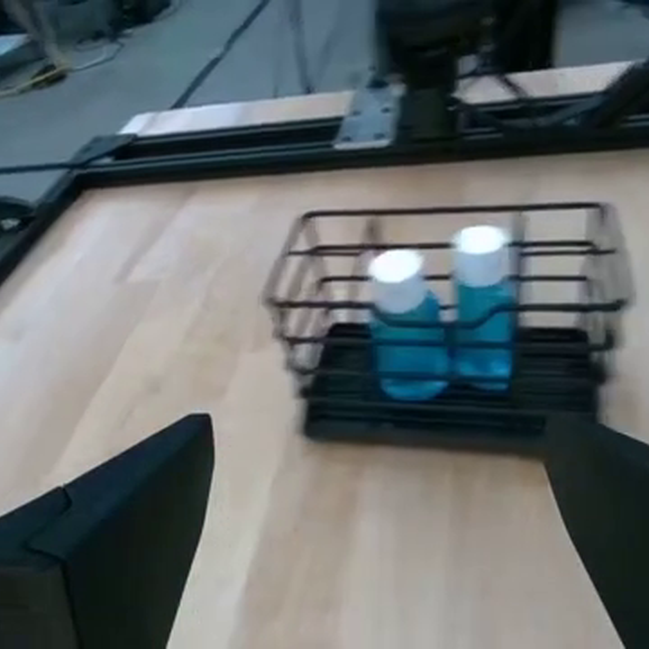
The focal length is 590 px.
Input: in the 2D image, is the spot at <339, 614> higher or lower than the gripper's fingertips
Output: Lower
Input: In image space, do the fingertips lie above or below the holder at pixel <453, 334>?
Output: Below
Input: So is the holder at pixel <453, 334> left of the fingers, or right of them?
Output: Right
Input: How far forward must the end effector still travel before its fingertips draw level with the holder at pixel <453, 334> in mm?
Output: Roughly 145 mm
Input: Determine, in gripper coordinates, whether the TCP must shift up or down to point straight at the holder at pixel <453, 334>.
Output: Down
